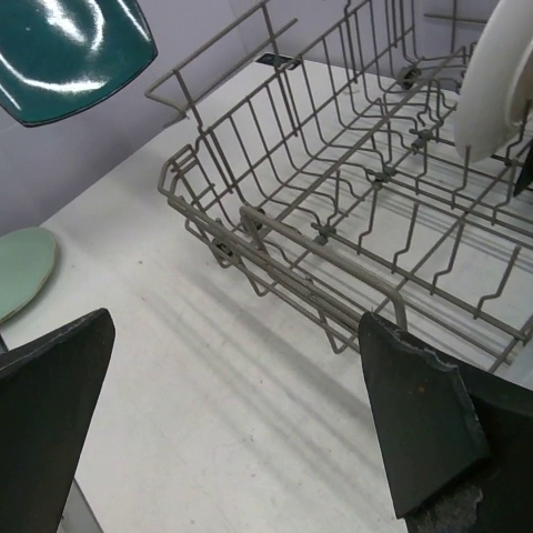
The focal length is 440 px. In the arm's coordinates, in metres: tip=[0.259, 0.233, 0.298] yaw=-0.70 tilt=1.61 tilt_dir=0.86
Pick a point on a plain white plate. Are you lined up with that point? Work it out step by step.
Plain white plate: at (531, 36)
Going straight down, the gripper lands at: (347, 514)
Gap right in the picture ≈ 0.218 m
Gap up in the picture ≈ 0.292 m
Picture right, in the arm's axes = (cos(yaw), sin(yaw)) = (cos(-0.70), sin(-0.70)) = (0.765, -0.644)
Picture up, in the arm's axes = (-sin(yaw), cos(yaw)) = (0.644, 0.765)
Move = gap right * picture right + gap up * picture up = 0.218 * (0.765, -0.644) + 0.292 * (0.644, 0.765) = (0.355, 0.083) m
Goal = tip + move = (0.259, 0.233) + (0.355, 0.083) = (0.614, 0.316) m
Length of the move = sqrt(0.355^2 + 0.083^2) = 0.365 m
Lined up (within 0.02 m)? 0.365 >= 0.02, so no
